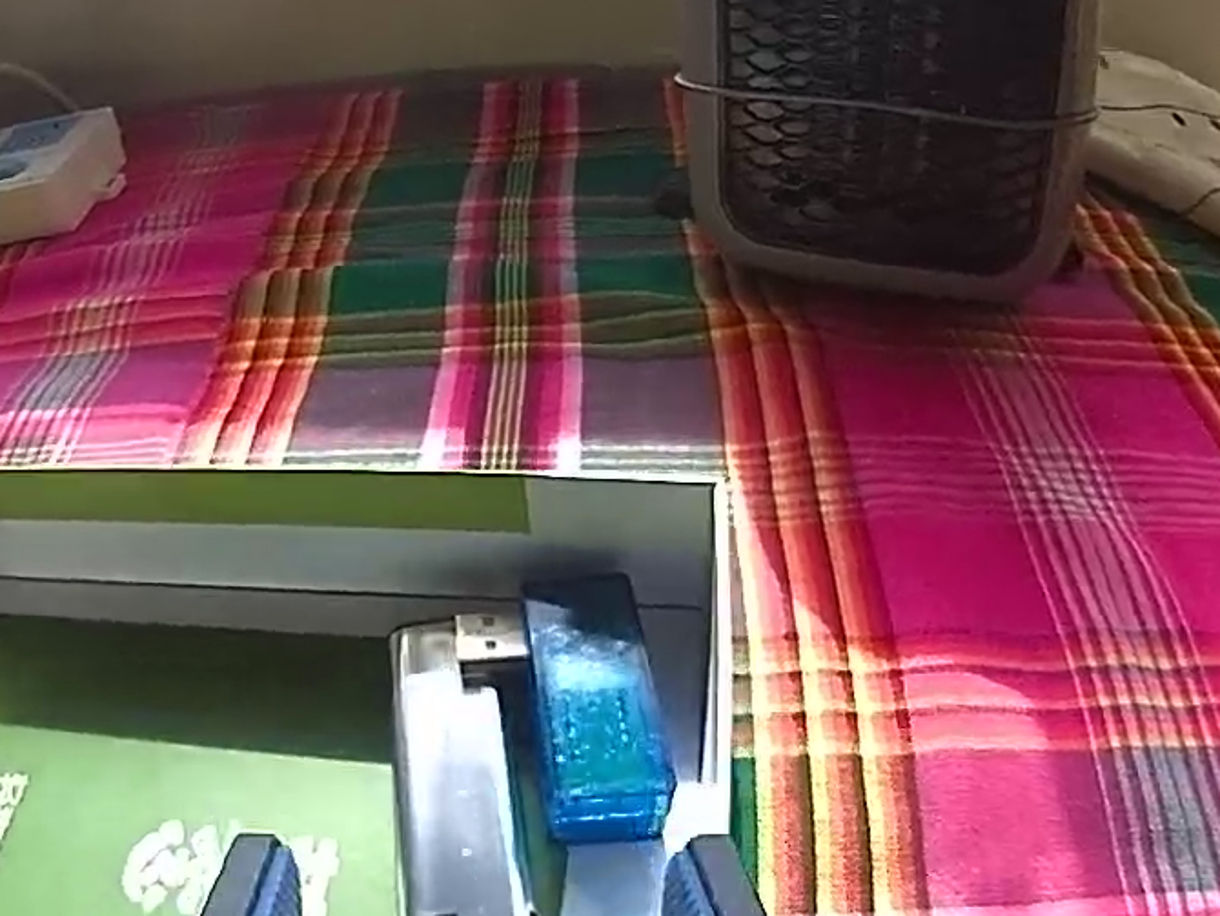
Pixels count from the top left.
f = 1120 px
Prompt: Which way should the gripper drift, left or right, to bump into the small heater @ column 891, row 66?
A) right
B) left
Response: A)

Prompt: Which item needs a wide doorway for the arm to carry it through, the blue USB stick @ column 590, row 707 or the small heater @ column 891, row 66?
A) the small heater
B) the blue USB stick
Response: A)

Prompt: To drag a cursor across this photo from the silver-black lighter @ column 463, row 822 to the small heater @ column 891, row 66, which way would you move the mouse, right or left?
A) right
B) left
Response: A)

Prompt: Working up from the photo's lower edge, would the small heater @ column 891, row 66 be met sooner than the blue USB stick @ column 590, row 707?
A) yes
B) no
Response: B)

Prompt: If a waterline drawn on the image rose steadily from its bottom edge, which of the small heater @ column 891, row 66 or the blue USB stick @ column 590, row 707 would it reach last?
A) the blue USB stick
B) the small heater
Response: B)

Prompt: With a single light equally far from each, which of the blue USB stick @ column 590, row 707 or the small heater @ column 891, row 66 would shade a bigger patch of the surface behind it?
A) the blue USB stick
B) the small heater
Response: B)

